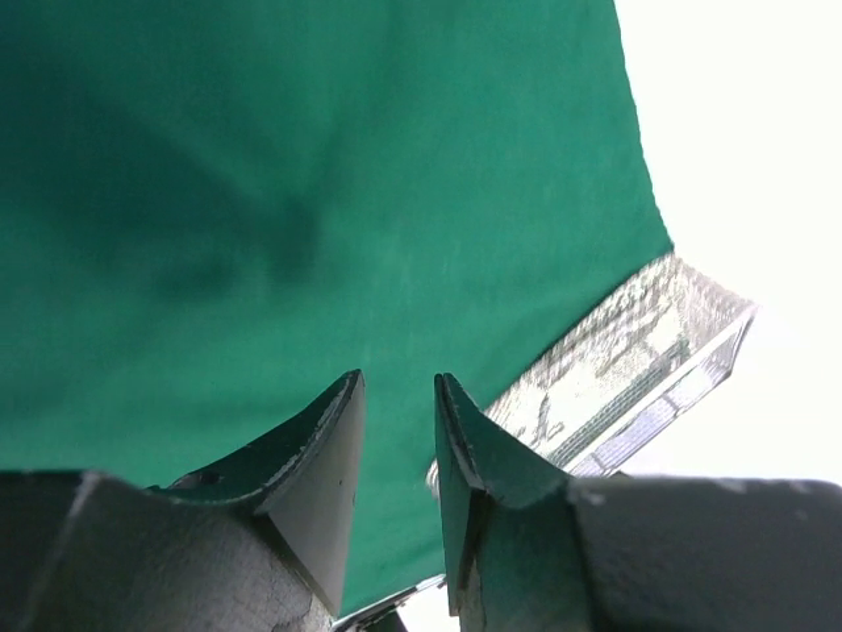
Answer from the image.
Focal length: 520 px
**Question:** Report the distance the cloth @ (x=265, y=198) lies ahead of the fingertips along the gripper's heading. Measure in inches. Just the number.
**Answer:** 1.0

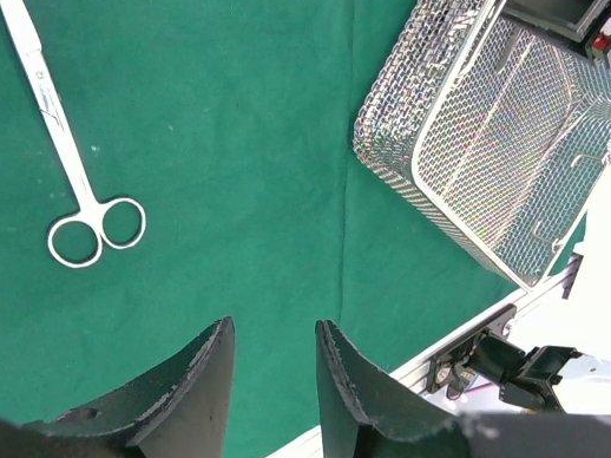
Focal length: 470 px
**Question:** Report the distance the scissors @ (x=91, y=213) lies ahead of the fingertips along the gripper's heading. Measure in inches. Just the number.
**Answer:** 4.0

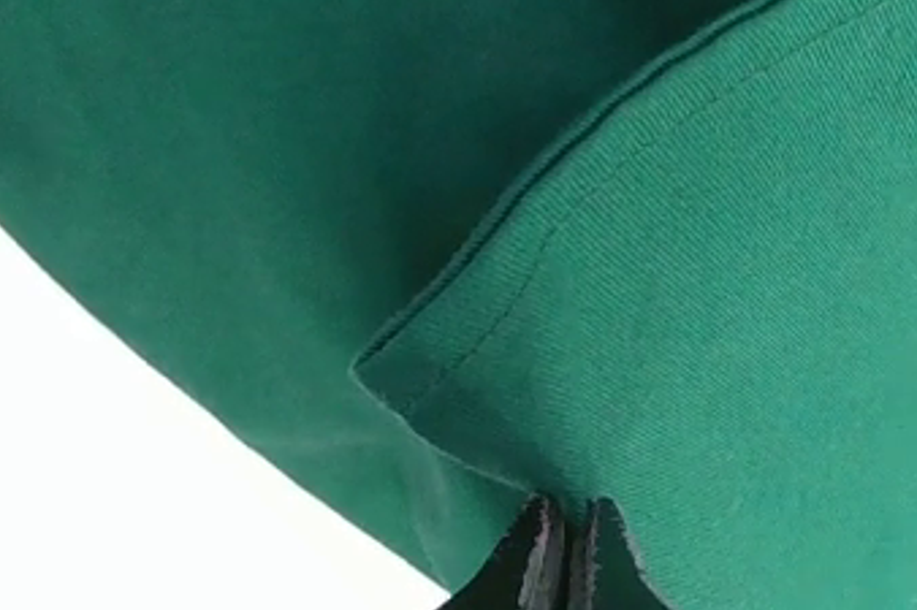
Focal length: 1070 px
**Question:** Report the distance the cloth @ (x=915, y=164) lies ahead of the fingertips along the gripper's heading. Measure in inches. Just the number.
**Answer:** 2.2

